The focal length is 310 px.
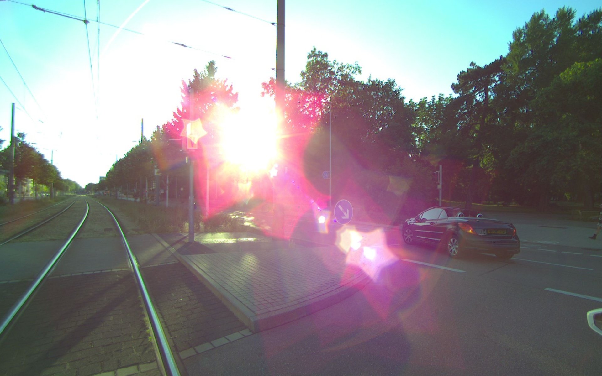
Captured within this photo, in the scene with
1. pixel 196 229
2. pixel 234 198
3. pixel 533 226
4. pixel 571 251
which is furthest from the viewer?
pixel 234 198

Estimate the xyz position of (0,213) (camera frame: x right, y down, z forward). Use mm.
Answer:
(-17908, 1340, 18272)

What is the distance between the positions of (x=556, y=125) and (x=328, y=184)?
69.1 ft

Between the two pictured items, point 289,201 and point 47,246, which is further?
point 289,201

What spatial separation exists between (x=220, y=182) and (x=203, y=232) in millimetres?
40312

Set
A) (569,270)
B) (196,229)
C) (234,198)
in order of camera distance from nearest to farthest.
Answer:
(569,270) → (196,229) → (234,198)

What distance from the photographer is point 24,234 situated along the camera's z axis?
34.5ft

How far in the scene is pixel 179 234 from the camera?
1054 cm

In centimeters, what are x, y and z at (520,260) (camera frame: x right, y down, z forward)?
(563, 176, 800)

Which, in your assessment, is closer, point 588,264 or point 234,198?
point 588,264

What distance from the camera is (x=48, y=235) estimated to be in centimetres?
1030

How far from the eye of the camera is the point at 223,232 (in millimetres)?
12127

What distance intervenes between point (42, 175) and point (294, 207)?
3826 centimetres

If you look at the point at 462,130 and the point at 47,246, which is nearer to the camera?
the point at 47,246

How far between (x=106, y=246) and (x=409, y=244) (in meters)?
9.11

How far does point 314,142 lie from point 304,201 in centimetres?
561

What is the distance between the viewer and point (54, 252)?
7531mm

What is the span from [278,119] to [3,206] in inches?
892

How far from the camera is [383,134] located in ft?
83.7

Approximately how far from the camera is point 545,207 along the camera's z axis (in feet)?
118

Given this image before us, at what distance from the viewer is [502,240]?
7.65 meters

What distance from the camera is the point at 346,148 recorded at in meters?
27.0

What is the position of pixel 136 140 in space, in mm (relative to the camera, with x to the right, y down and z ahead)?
(-17091, -4929, 31663)
